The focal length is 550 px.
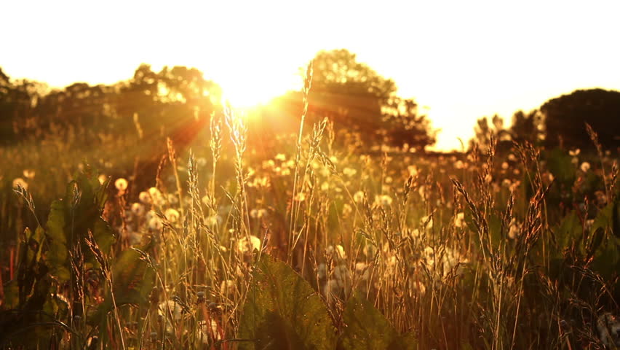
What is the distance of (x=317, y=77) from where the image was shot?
53.1m

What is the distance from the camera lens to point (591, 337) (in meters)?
1.15

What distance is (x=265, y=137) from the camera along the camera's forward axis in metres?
10.3

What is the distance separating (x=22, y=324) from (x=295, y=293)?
80 cm

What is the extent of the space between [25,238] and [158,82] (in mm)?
34736

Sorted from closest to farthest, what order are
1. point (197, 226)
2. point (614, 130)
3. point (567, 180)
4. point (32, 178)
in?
point (197, 226), point (567, 180), point (32, 178), point (614, 130)

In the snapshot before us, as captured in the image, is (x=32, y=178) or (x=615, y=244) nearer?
(x=615, y=244)

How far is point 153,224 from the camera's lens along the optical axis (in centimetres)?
298

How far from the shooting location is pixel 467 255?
2383 millimetres

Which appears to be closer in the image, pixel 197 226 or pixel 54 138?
pixel 197 226

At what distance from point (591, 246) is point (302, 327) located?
124cm

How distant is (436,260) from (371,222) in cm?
75

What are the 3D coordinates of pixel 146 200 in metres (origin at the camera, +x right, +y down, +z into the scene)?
(-1.08, 0.17, 3.62)

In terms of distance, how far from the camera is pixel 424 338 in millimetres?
1759

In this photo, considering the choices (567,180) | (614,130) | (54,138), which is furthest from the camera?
(614,130)

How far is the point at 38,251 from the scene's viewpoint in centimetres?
169

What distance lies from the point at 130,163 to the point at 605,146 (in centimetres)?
1679

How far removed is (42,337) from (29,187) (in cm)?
401

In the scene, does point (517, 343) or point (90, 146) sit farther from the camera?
point (90, 146)

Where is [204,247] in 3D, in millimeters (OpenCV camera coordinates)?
(-580, 399, 3014)

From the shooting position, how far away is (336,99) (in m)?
44.4

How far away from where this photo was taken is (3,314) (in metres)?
1.45

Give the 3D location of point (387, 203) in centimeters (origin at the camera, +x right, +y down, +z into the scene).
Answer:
(49, 18, 344)
